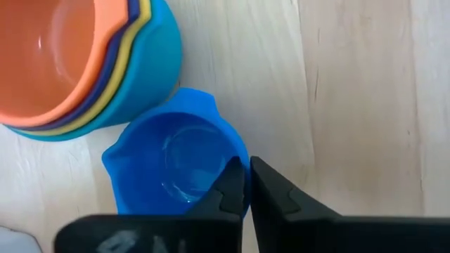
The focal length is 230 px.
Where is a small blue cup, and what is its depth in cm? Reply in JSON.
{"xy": [172, 151], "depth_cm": 13.1}
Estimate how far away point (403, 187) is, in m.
0.11
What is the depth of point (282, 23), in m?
0.11
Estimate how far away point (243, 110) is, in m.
0.12
